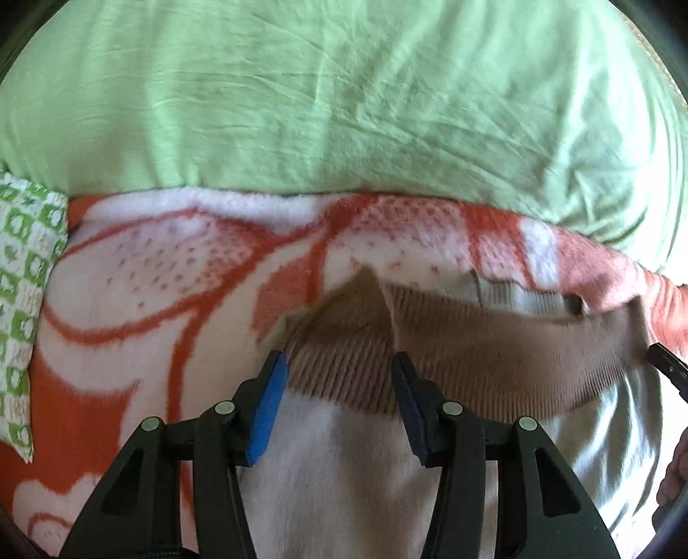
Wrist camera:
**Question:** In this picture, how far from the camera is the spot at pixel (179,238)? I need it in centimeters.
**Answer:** It's 20.8 cm away.

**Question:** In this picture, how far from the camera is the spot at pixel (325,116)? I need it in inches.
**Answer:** The spot at pixel (325,116) sits about 5.4 in away.

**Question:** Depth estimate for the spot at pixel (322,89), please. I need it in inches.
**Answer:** Approximately 4.7 in.

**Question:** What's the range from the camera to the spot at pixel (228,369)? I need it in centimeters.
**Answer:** Its depth is about 15.9 cm.

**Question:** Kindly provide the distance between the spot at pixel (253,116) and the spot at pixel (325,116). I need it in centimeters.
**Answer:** Close to 4.7 cm.

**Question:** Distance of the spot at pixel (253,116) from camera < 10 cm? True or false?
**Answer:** false

